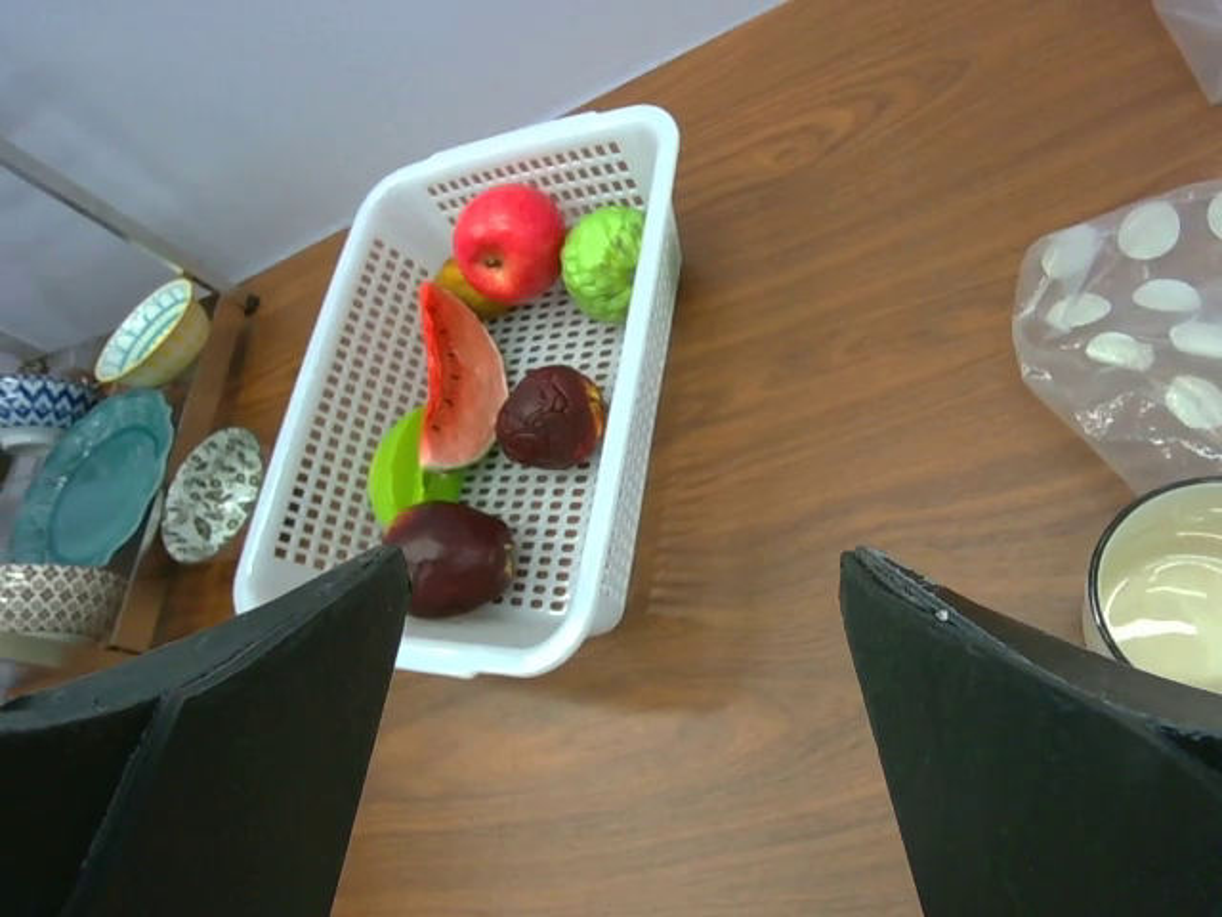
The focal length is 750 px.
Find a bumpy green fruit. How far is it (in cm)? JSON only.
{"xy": [600, 253], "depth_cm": 47.5}
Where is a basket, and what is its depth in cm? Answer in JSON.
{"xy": [363, 377], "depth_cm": 54.2}
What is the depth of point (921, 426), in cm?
41.8
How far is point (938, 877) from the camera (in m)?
0.103
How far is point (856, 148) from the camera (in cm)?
50.6
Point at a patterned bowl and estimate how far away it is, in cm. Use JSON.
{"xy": [159, 339], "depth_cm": 73.3}
